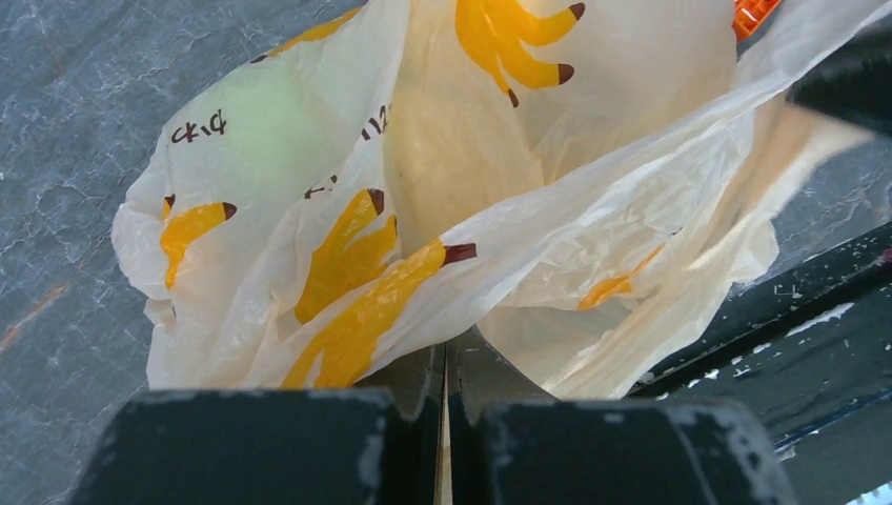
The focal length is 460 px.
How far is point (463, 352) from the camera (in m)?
0.098
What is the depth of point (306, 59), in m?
0.168
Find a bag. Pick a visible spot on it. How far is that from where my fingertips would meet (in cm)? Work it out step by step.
Where the fingertips would meet: pixel (447, 310), depth ≈ 14.9 cm
Bag: pixel (549, 144), depth ≈ 17.9 cm
Forward = object depth − fingertip depth = 17.9 − 14.9 = 3.0 cm
Right of the fingertips ≈ 4.0 cm
Down from the fingertips ≈ -6.2 cm
Distance = √(forward² + right² + down²) = √(3.0² + 4.0² + (-6.2)²) = 8.0 cm
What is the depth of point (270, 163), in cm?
16.1
